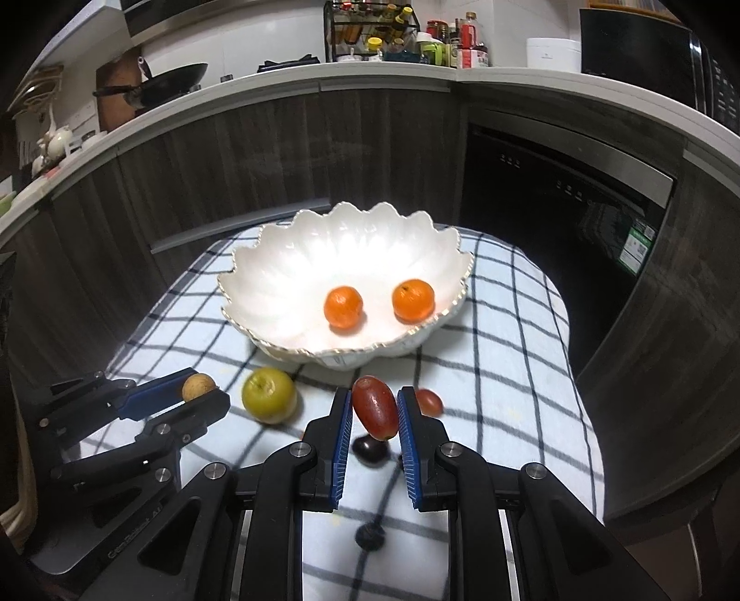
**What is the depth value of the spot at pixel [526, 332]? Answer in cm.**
29.1

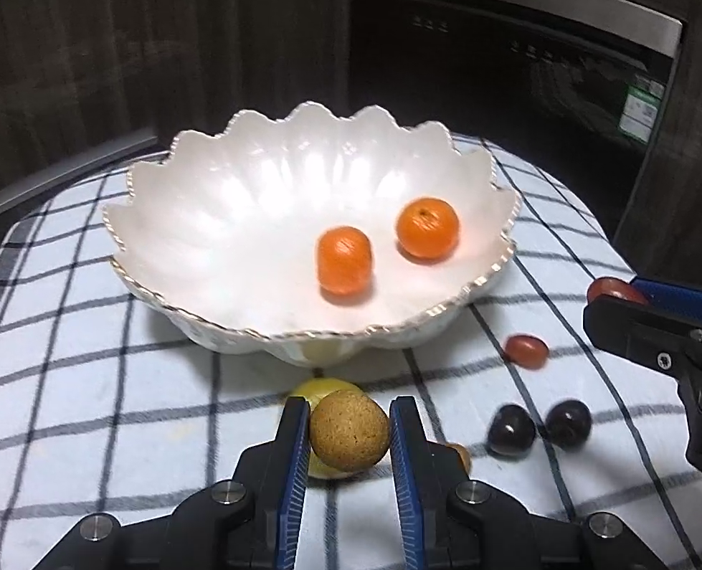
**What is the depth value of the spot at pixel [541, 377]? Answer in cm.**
25.1

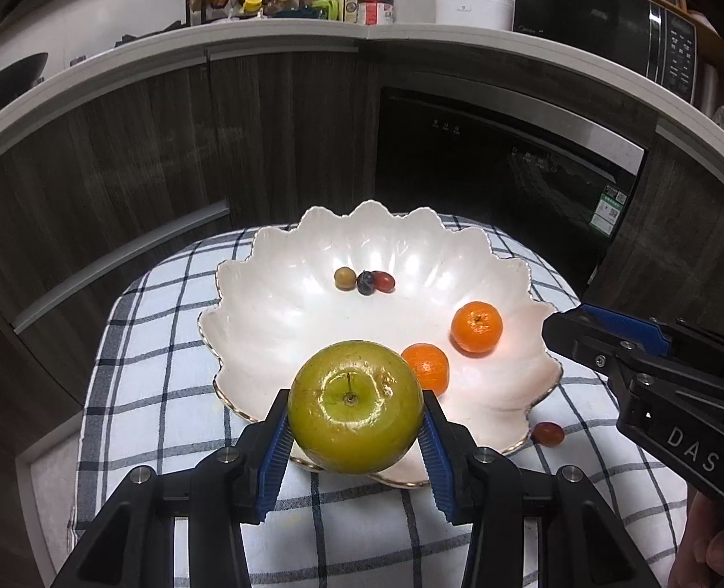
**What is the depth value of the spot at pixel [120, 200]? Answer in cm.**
42.5

